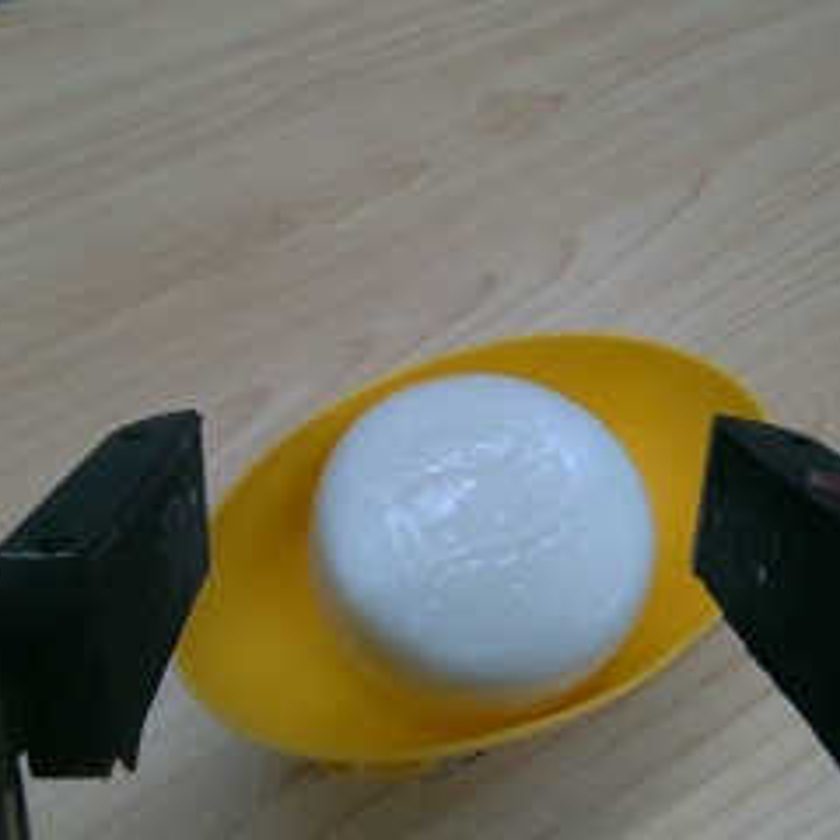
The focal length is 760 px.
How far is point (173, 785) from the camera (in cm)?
17.1
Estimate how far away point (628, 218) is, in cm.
26.4
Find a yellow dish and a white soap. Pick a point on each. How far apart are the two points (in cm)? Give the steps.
Yellow dish: pixel (271, 677), depth ≈ 14.3 cm
White soap: pixel (484, 533), depth ≈ 13.6 cm
Gap across the image ≈ 4.8 cm
Depth gap = 14.3 - 13.6 = 0.7 cm
Total distance = sqrt(gap across the image^2 + depth gap^2) = sqrt(4.8^2 + 0.7^2) = 4.9 cm
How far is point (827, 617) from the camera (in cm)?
7.6
